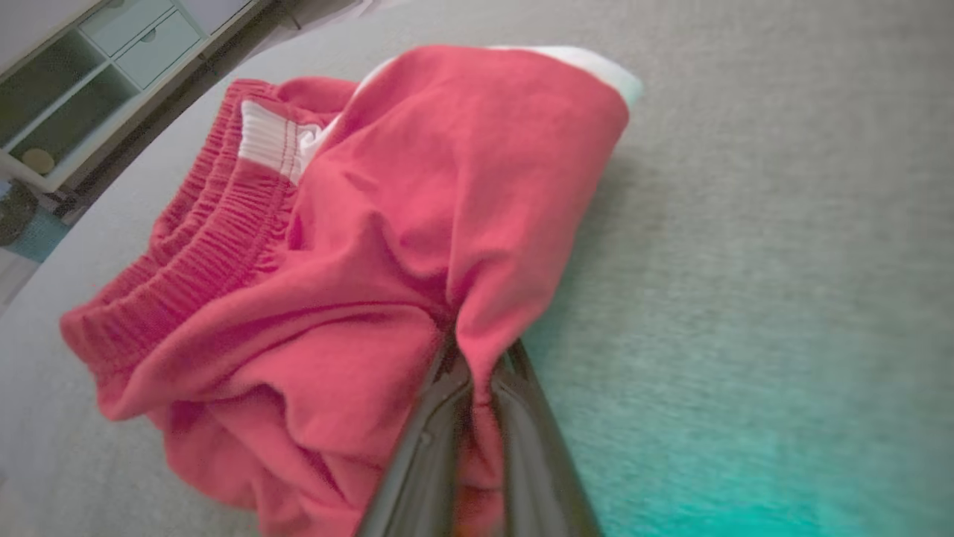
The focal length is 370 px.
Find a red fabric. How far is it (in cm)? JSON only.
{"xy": [357, 246], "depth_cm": 8.7}
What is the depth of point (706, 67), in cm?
12.5
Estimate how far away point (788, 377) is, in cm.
7.5
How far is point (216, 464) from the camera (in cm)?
10.2
